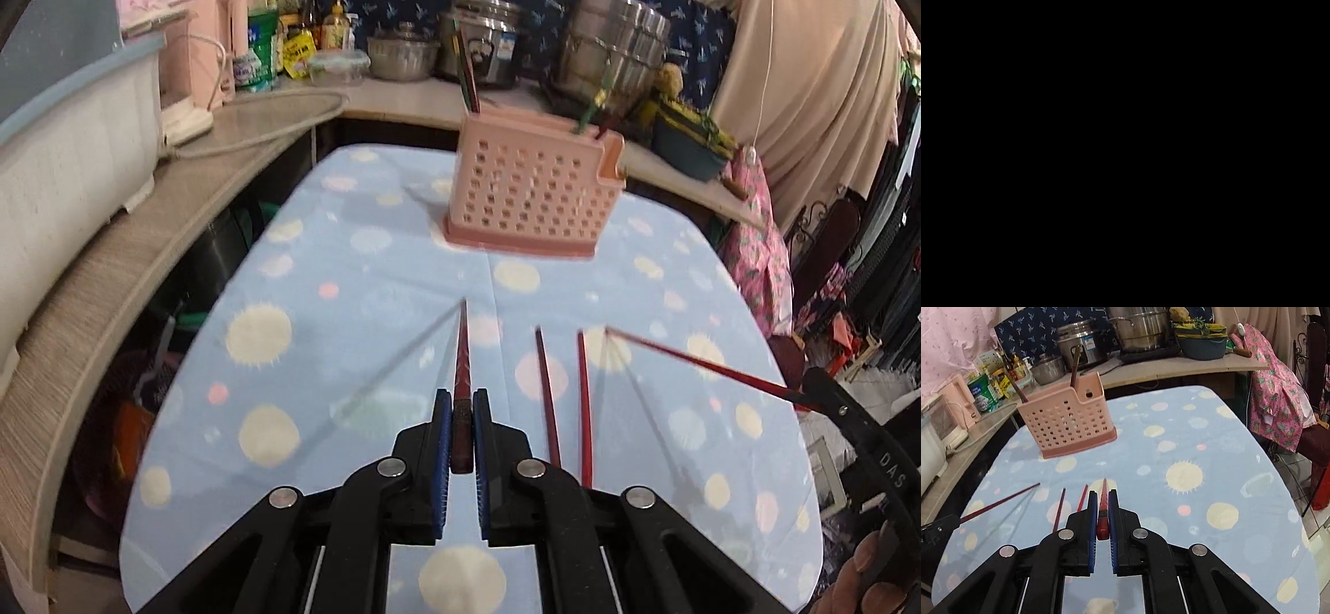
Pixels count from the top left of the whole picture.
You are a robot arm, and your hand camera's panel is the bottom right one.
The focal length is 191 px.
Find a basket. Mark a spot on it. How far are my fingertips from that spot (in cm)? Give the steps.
Where the fingertips would meet: at (1105, 502), depth ≈ 12.9 cm
Basket: at (1066, 422), depth ≈ 39.2 cm
Forward = object depth - fingertip depth = 39.2 - 12.9 = 26.3 cm
Right of the fingertips ≈ -8.0 cm
Down from the fingertips ≈ -9.5 cm
Total distance = √(forward² + right² + down²) = √(26.3² + (-8.0)² + (-9.5)²) = 29.1 cm
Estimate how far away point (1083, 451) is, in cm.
42.5
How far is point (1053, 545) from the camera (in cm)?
6.7
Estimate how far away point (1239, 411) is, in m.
0.762
